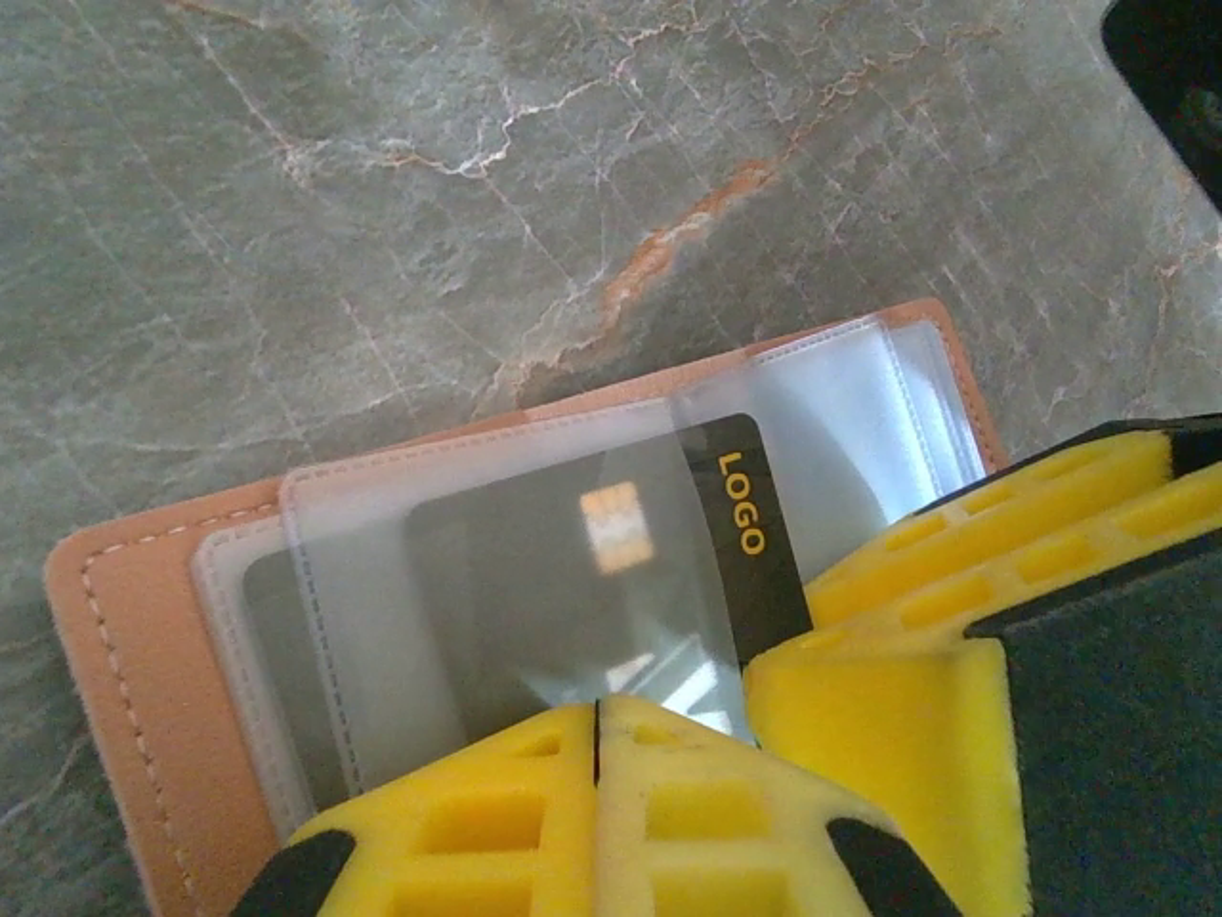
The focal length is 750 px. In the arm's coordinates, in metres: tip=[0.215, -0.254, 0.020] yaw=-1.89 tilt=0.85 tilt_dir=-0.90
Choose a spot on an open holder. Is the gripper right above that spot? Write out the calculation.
Open holder: at (113, 633)
Spot straight below the gripper: (562, 728)
Offset right in the picture ≈ -0.054 m
Offset up in the picture ≈ 0.013 m
Picture right, in the arm's axes = (cos(yaw), sin(yaw)) = (cos(-1.89), sin(-1.89)) = (-0.314, -0.949)
Picture up, in the arm's axes = (-sin(yaw), cos(yaw)) = (0.949, -0.314)
Move = offset right × picture right + offset up × picture up = -0.054 × (-0.314, -0.949) + 0.013 × (0.949, -0.314) = (0.029, 0.047) m
New position = tip + move = (0.215, -0.254) + (0.029, 0.047) = (0.244, -0.207) m
Length of the move = √(0.029² + 0.047²) = 0.055 m
Lined up (within 0.02 m)? 0.055 ≥ 0.02, so no
